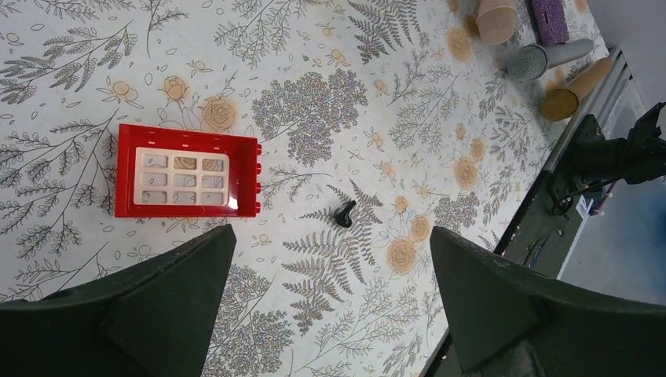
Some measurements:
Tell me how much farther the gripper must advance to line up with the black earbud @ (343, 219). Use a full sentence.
Along where the gripper points, the separation between its tips and the black earbud @ (343, 219) is 11.1 cm.
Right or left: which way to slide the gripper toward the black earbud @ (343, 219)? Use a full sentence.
Aligning the TCP with the black earbud @ (343, 219) requires a shift to the right.
